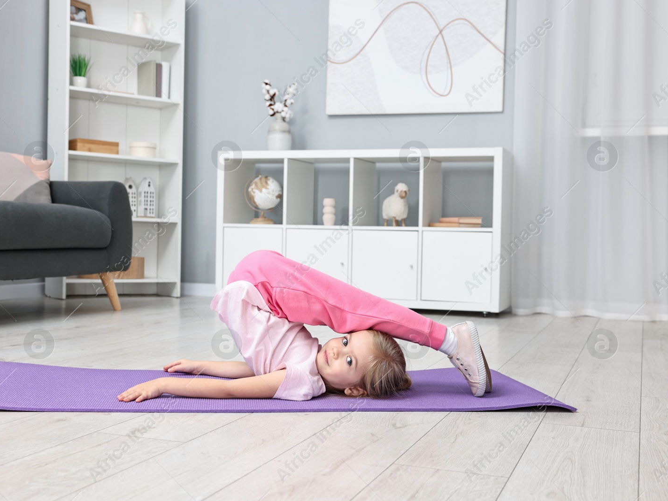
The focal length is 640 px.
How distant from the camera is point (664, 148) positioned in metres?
2.86

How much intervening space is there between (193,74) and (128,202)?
1286 millimetres

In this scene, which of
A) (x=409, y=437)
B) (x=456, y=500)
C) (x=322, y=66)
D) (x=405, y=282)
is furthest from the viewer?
(x=322, y=66)

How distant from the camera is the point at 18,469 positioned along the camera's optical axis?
92cm

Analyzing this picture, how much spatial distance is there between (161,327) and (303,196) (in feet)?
4.03

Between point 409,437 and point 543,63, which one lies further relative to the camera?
point 543,63

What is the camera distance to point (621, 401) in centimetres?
144

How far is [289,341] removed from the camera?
4.64 ft

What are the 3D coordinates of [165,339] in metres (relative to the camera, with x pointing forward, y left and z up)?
(2.14, 0.57, -0.30)

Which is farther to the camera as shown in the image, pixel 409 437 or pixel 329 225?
pixel 329 225

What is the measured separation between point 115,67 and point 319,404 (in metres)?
2.88

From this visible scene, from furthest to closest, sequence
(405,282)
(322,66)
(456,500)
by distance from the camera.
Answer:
1. (322,66)
2. (405,282)
3. (456,500)

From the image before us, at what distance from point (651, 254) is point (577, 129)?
2.15ft

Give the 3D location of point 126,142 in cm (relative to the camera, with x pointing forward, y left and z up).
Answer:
(368, 120, 62)

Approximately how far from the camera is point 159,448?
3.40 feet

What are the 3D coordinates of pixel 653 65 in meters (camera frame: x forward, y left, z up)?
(2.87, -1.41, 0.82)

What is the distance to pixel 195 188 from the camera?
12.5 ft

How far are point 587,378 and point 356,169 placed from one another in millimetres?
1697

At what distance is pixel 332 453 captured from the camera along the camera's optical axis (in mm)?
1044

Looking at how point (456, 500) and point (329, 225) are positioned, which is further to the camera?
point (329, 225)

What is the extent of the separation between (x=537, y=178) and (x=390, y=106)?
2.77 ft

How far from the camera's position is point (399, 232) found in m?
3.02

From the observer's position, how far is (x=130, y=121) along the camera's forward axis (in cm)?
368
